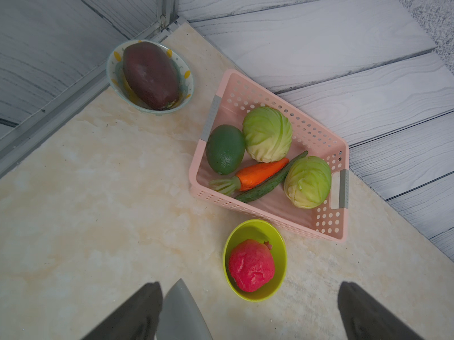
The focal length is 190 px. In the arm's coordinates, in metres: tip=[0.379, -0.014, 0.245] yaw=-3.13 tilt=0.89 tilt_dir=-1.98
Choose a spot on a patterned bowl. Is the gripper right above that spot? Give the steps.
Patterned bowl: pixel (112, 68)
Going straight down, the gripper lands at: (175, 258)
Offset right in the image ~ -0.119 m
Offset up in the image ~ 0.241 m
Image right, in the arm's axes = (cos(yaw), sin(yaw)) = (cos(-3.13), sin(-3.13)) = (-1.000, -0.012)
Image up, in the arm's axes = (-sin(yaw), cos(yaw)) = (0.012, -1.000)
Move = offset right * image right + offset up * image up = -0.119 * (-1.000, -0.012) + 0.241 * (0.012, -1.000) = (0.122, -0.240) m
Goal = tip + move = (0.379, -0.014) + (0.122, -0.240) = (0.501, -0.254) m
Distance to move = sqrt(0.122**2 + (-0.240)**2) = 0.269 m
Lined up (within 0.02 m)? 0.269 >= 0.02, so no
